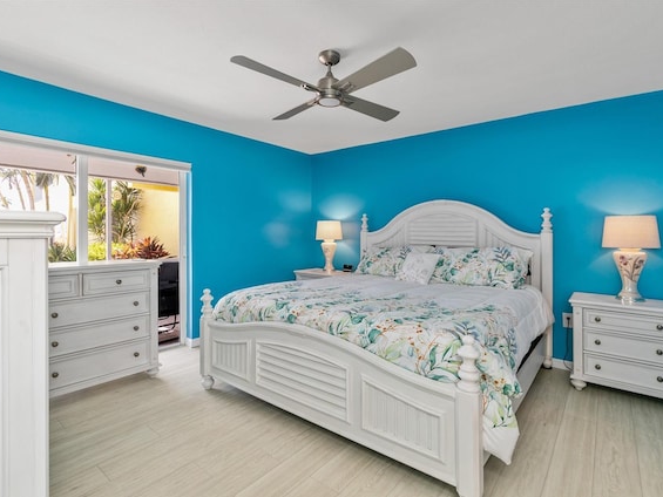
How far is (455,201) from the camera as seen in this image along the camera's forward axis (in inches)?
152

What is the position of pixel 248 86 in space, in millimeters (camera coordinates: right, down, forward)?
(-664, -1297, 2849)

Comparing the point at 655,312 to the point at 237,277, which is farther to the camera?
the point at 237,277

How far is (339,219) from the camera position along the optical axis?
4948mm

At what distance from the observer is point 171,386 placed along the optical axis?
2.93m

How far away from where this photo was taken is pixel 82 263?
10.1 feet

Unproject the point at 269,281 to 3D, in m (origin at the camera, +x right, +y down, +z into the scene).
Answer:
(-0.81, 0.44, 4.68)

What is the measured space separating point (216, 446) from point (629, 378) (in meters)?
2.87

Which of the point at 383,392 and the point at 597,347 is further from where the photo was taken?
the point at 597,347

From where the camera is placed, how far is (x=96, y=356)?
279 centimetres

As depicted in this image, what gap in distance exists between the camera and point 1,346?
3.34ft

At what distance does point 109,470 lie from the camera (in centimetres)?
189

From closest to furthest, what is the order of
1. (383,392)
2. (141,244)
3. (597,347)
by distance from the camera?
(383,392) < (597,347) < (141,244)

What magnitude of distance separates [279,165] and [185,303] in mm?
2095

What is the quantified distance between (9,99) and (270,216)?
8.59 feet

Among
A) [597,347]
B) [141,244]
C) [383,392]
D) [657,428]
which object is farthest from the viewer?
[141,244]

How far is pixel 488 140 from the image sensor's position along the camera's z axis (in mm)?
3656

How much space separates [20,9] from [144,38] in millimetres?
588

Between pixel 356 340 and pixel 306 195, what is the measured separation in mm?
3504

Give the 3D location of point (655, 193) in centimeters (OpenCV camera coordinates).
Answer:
(261, -44, 281)

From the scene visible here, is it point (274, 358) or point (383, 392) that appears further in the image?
point (274, 358)

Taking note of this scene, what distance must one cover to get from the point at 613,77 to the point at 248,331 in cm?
326

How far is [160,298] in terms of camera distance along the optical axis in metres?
4.21
